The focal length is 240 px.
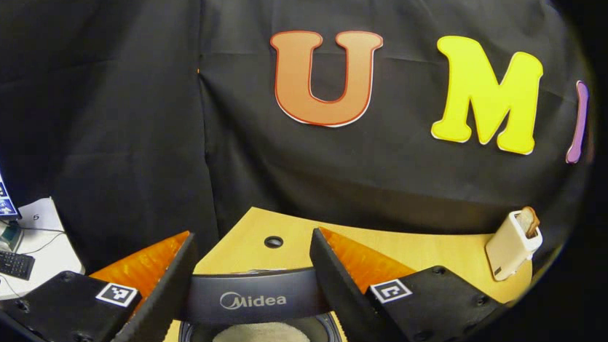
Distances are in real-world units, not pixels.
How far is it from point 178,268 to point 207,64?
733mm

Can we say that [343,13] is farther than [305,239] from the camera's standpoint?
No

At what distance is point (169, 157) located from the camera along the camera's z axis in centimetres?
68.6

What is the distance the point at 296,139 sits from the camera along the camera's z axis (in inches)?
24.84

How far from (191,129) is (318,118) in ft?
1.418

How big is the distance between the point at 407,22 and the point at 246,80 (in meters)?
0.495

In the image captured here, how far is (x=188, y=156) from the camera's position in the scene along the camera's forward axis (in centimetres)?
73.0

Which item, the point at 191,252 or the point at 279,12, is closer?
the point at 191,252

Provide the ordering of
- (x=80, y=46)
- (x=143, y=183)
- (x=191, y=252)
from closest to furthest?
1. (x=191, y=252)
2. (x=80, y=46)
3. (x=143, y=183)

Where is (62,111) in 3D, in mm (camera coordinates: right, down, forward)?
(-677, -165, 367)

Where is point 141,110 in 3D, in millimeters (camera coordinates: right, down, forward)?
(-497, -201, 563)

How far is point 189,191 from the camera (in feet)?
2.559

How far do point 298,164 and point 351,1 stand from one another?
531mm

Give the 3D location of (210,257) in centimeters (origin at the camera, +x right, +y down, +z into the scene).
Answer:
(-23.0, 26.9, 53.5)

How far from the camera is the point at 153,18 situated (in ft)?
1.462

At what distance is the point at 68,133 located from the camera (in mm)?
408

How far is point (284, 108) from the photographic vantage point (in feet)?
2.033

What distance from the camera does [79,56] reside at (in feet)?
1.082

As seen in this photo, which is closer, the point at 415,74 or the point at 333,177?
the point at 415,74

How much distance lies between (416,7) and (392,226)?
68.4cm

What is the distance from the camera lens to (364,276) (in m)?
0.100

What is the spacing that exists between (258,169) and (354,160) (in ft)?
0.998

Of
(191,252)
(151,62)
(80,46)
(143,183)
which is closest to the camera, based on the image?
(191,252)
